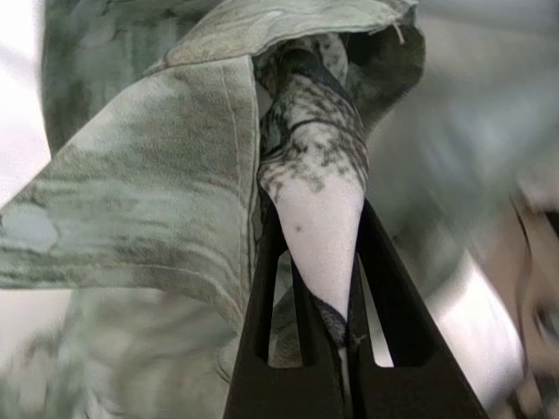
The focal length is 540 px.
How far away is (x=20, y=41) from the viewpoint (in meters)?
0.47

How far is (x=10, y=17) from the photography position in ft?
1.55

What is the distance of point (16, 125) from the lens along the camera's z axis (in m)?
0.46

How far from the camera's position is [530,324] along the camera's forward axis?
1.39 m
